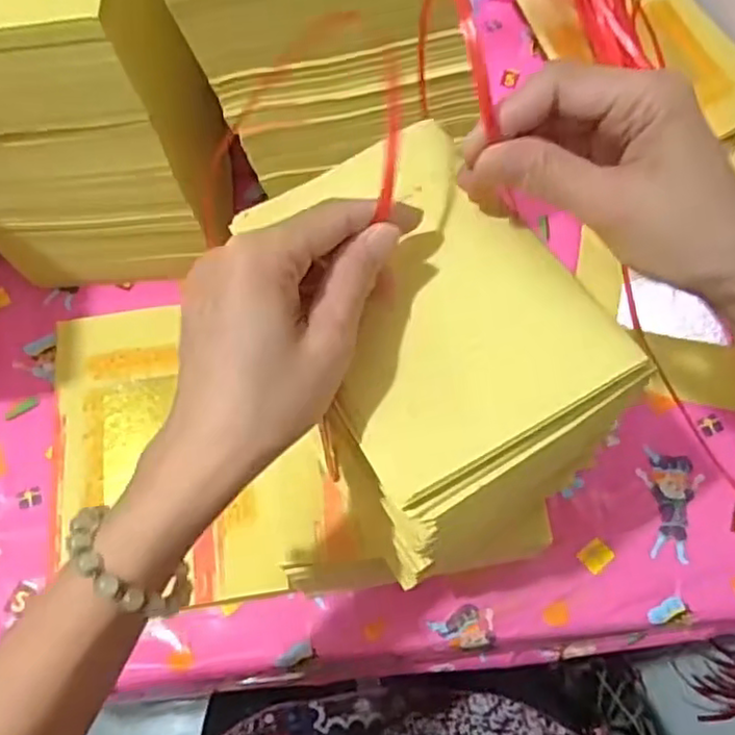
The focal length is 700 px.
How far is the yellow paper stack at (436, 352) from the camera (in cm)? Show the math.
Endpoints: (418, 121), (415, 584)
Physical size ≈ 20.9 cm
Size in pixels = √((418 - 415)² + (584 - 121)²) = 463 px
Distance from the camera = focal length · physical size / size in pixels = 700 · 20.9 / 463 = 31.6 cm
